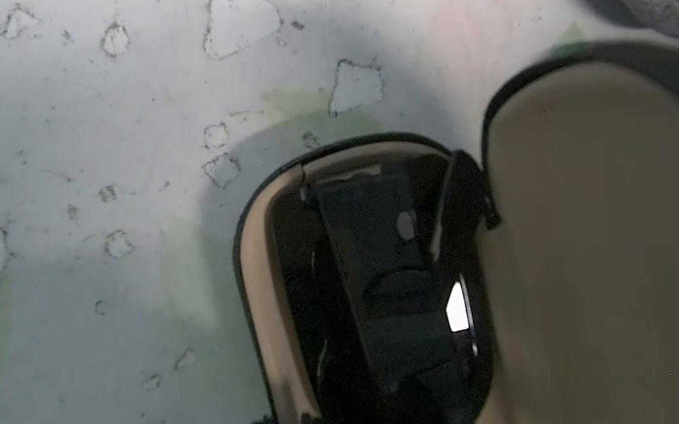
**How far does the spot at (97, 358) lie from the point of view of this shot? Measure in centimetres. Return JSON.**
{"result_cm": 10.0}

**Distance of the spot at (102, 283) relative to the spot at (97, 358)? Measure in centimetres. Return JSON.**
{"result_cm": 1.7}

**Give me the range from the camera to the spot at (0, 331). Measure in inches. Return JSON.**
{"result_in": 3.7}

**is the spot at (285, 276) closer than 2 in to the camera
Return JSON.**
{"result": false}

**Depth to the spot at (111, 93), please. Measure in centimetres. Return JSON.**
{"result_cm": 9.9}

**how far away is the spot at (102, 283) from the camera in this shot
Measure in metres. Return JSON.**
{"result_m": 0.100}

